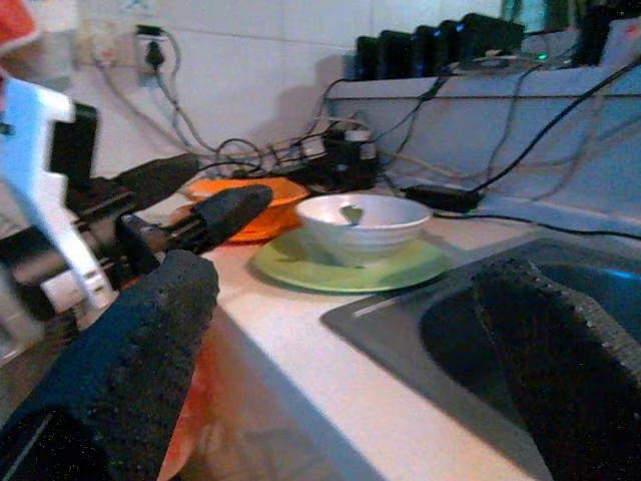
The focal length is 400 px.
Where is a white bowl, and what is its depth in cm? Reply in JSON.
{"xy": [377, 229], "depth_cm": 42.5}
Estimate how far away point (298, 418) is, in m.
0.31
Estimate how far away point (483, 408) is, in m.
0.27
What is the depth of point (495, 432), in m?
0.25
